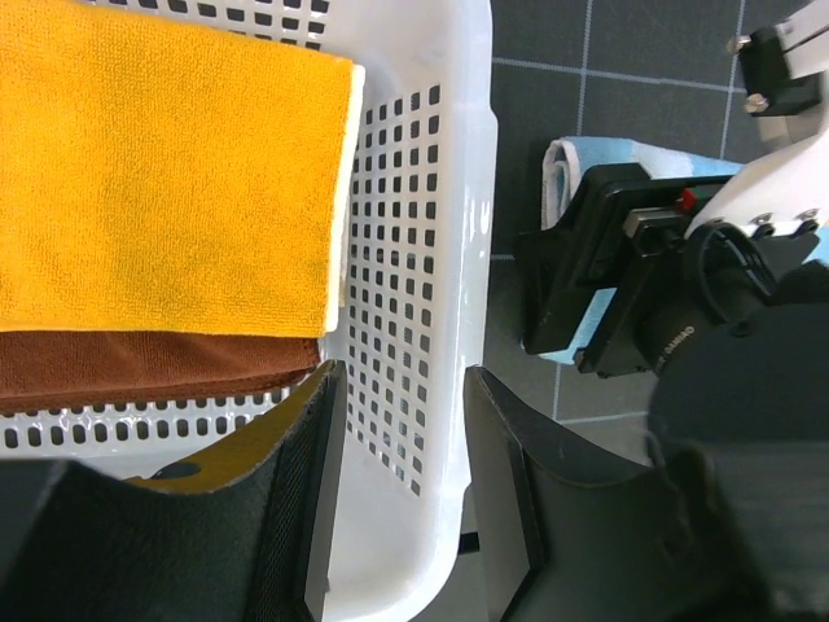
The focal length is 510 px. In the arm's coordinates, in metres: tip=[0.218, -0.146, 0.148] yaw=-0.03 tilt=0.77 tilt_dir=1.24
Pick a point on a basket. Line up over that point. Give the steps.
Basket: at (407, 340)
Where the gripper would land: (344, 318)
Error right in the image ≈ 0.018 m
Error up in the image ≈ -0.001 m
Image right, in the arm's axes = (cos(yaw), sin(yaw)) = (cos(-0.03), sin(-0.03)) = (1.000, -0.030)
Image up, in the arm's axes = (-sin(yaw), cos(yaw)) = (0.030, 1.000)
Move = error right * image right + error up * image up = 0.018 * (1.000, -0.030) + (-0.001) * (0.030, 1.000) = (0.018, -0.002) m
Goal = tip + move = (0.218, -0.146) + (0.018, -0.002) = (0.236, -0.148) m
Distance to move = sqrt(0.018^2 + (-0.002)^2) = 0.018 m
Already lined up (within 0.02 m)? 0.018 < 0.02, so yes
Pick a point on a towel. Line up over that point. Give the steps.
Towel: at (176, 154)
Where the gripper would land: (344, 318)
Error right in the image ≈ -0.069 m
Error up in the image ≈ 0.073 m
Image right, in the arm's axes = (cos(yaw), sin(yaw)) = (cos(-0.03), sin(-0.03)) = (1.000, -0.030)
Image up, in the arm's axes = (-sin(yaw), cos(yaw)) = (0.030, 1.000)
Move = error right * image right + error up * image up = -0.069 * (1.000, -0.030) + 0.073 * (0.030, 1.000) = (-0.067, 0.075) m
Goal = tip + move = (0.218, -0.146) + (-0.067, 0.075) = (0.151, -0.071) m
Distance to move = sqrt((-0.067)^2 + 0.075^2) = 0.101 m
Already lined up (within 0.02 m)? 0.101 >= 0.02, so no
